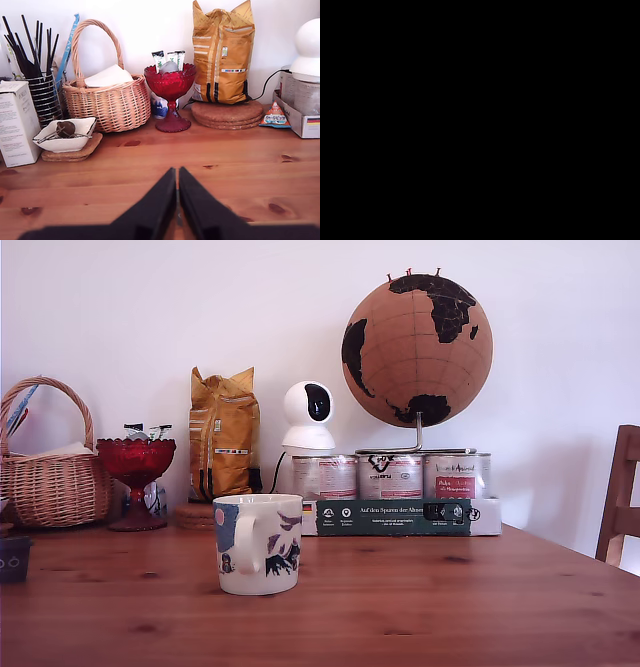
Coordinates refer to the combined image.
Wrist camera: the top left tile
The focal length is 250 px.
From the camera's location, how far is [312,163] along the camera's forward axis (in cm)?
44.4

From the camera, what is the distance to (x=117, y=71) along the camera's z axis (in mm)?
638

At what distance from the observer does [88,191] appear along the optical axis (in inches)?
16.73

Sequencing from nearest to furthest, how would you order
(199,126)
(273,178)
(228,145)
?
(273,178), (228,145), (199,126)

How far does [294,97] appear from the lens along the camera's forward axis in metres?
0.554

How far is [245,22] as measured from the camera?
57.3cm

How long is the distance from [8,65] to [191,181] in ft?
2.251

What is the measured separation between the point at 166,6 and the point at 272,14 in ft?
0.890

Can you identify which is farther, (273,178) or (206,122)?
(206,122)

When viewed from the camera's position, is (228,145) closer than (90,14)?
Yes

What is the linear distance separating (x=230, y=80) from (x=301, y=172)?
27.9 cm

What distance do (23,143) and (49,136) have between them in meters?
0.046

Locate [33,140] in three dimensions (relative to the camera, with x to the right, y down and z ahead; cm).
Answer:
(-24.1, 3.9, 49.5)

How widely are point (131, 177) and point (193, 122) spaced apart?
0.870 feet

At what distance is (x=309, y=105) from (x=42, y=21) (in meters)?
0.684

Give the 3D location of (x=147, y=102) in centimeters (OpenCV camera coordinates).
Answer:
(-3.2, -4.3, 63.8)

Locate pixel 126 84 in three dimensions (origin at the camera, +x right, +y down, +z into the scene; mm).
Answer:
(-77, -79, 574)

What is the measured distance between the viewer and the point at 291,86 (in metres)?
0.570

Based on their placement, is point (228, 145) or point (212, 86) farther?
point (212, 86)

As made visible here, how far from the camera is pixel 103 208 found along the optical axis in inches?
15.15

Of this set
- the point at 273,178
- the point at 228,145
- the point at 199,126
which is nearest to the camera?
the point at 273,178

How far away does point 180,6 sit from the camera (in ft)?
2.143

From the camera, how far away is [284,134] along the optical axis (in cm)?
55.5
